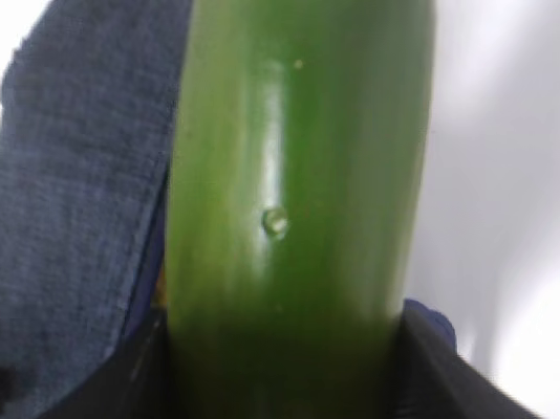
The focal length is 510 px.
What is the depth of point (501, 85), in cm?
27.0
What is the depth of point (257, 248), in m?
0.09
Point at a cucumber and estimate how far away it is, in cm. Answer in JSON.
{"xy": [303, 115], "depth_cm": 8.3}
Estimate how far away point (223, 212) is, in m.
0.09
